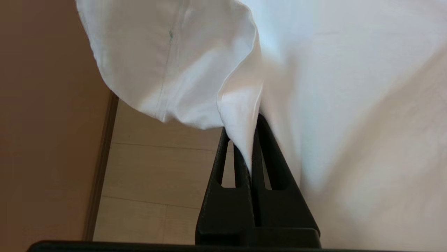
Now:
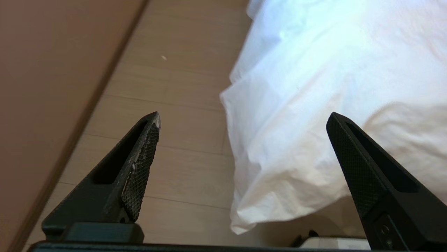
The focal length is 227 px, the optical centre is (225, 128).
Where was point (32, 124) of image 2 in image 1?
[64, 97]
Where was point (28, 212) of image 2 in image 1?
[90, 175]
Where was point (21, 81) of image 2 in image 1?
[36, 56]
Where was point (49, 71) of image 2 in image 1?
[61, 38]
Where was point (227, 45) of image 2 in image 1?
out of view
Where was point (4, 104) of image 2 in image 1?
[31, 84]
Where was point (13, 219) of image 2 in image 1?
[80, 182]
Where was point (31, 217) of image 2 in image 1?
[94, 178]
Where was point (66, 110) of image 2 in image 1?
[93, 75]
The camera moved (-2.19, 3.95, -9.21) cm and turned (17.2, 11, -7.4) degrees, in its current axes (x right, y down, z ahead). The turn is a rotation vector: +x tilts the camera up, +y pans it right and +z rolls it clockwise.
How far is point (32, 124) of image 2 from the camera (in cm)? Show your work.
Match in image 1: (64, 97)
Lens distortion: small
Corrected for the turn = (64, 97) rotated by (-17.2, -11, 7.4) degrees = (-8, 139)
Parallax in x = -8 - 32 = -40 px
Pixels from centre = -8 - 225 = -233 px
Depth = (focal length * move right - pixels from centre * move ahead) / parallax = (227 * (-2.19) - (-233) * (-9.21)) / (-40) = (-497.13 - 2145.93) / (-40) = -2643.06 / (-40) = 66.1 cm
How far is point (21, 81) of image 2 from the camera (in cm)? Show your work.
Match in image 1: (36, 56)
Lens distortion: small
Corrected for the turn = (36, 56) rotated by (-17.2, -11, 7.4) degrees = (-25, 90)
Parallax in x = -25 - 21 = -46 px
Pixels from centre = -25 - 225 = -250 px
Depth = (focal length * move right - pixels from centre * move ahead) / parallax = (227 * (-2.19) - (-250) * (-9.21)) / (-46) = (-497.13 - 2302.5) / (-46) = -2799.63 / (-46) = 60.9 cm
